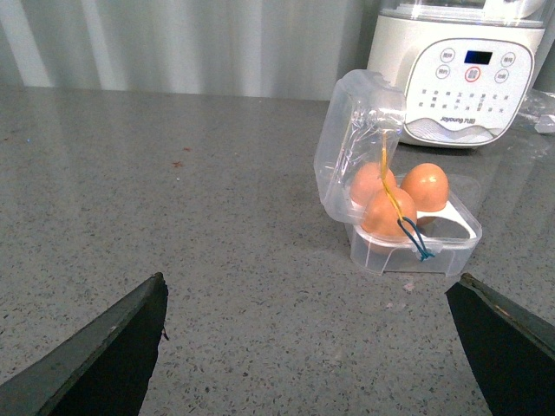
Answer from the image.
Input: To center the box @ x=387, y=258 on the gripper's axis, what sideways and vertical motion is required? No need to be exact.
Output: The alignment correction needed for the box @ x=387, y=258 in the tool frame is 8 cm to the right and 9 cm down.
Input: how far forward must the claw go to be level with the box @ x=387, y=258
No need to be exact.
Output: The box @ x=387, y=258: 14 cm.
